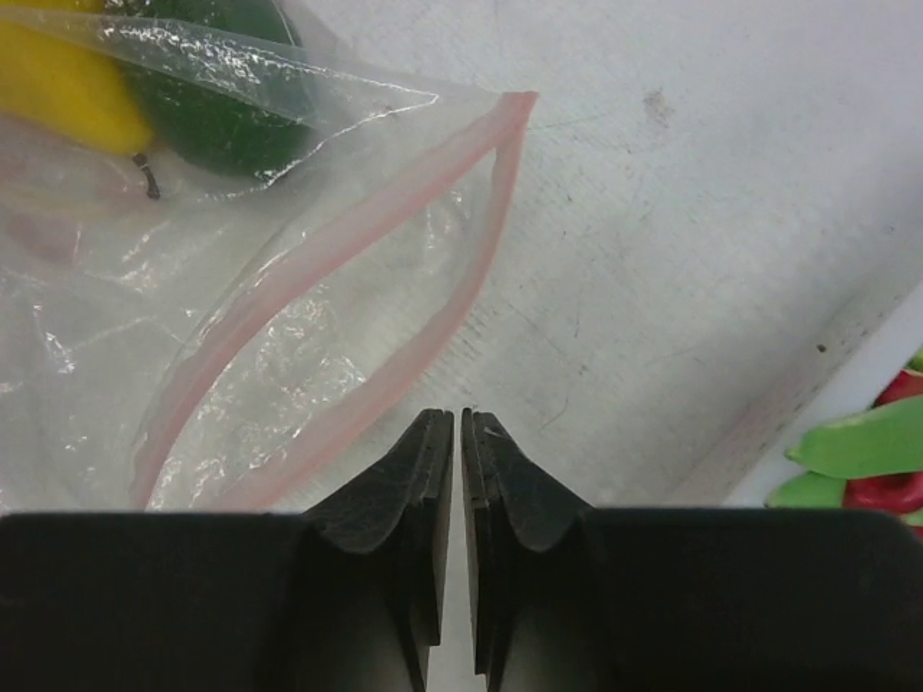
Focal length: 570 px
* **the bag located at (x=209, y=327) distance along gripper axis:** 3.1 inches
* **the green pod located at (x=880, y=440) z-depth:** 6.4 inches
* **fingers to the yellow pear forward along the tool axis:** 4.9 inches
* **the green pod located at (x=880, y=440) lateral offset from jaws:** right: 4.9 inches
* **required lateral move for the bag:** left
